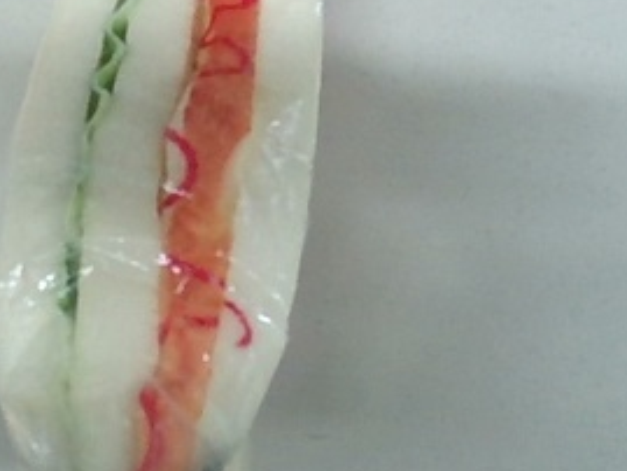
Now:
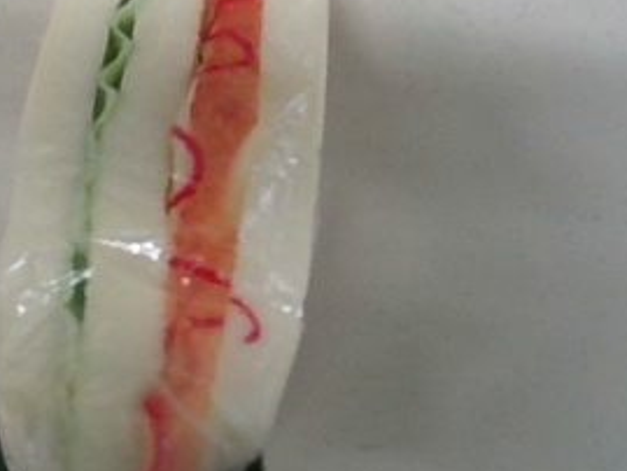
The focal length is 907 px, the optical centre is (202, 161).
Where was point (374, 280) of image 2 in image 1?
[311, 294]
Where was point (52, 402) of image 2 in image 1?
[60, 402]
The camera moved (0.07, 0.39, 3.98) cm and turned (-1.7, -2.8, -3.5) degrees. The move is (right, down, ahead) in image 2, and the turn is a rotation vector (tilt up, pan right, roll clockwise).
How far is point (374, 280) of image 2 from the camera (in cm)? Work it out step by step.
Match in image 1: (311, 294)
Lens distortion: small
Corrected for the turn = (311, 294) rotated by (1.7, 2.8, 3.5) degrees = (348, 275)
Disparity in x = 348 - 374 = -26 px
Pixels from centre = 348 - 202 = 146 px
Depth = (focal length * move right - pixels from centre * move ahead) / disparity = (907 * 0.07 - 146 * 3.98) / (-26) = (63.49 - 581.08) / (-26) = -517.59 / (-26) = 19.9 cm
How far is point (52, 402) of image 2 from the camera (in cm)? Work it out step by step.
Match in image 1: (60, 402)
Lens distortion: small
Corrected for the turn = (60, 402) rotated by (1.7, 2.8, 3.5) degrees = (93, 364)
Disparity in x = 93 - 52 = 41 px
Pixels from centre = 93 - 202 = -109 px
Depth = (focal length * move right - pixels from centre * move ahead) / disparity = (907 * 0.07 - (-109) * 3.98) / 41 = (63.49 - (-433.82)) / 41 = 497.31 / 41 = 12.1 cm
